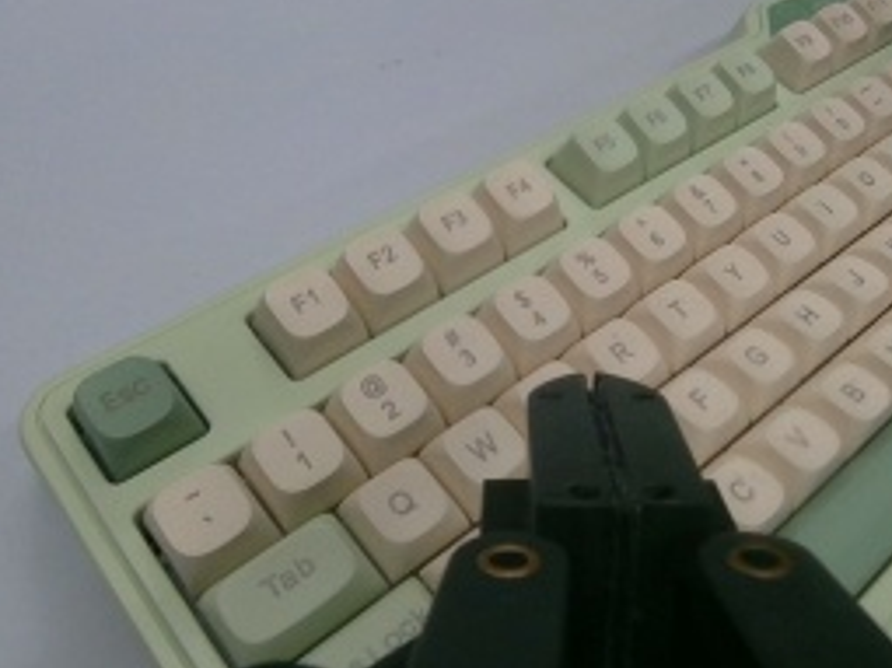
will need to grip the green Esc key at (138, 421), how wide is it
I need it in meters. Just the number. 0.019
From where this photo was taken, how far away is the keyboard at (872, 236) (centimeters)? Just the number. 19.1
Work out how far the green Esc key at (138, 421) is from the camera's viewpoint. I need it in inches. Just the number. 5.3
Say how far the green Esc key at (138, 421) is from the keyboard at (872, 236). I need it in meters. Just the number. 0.174
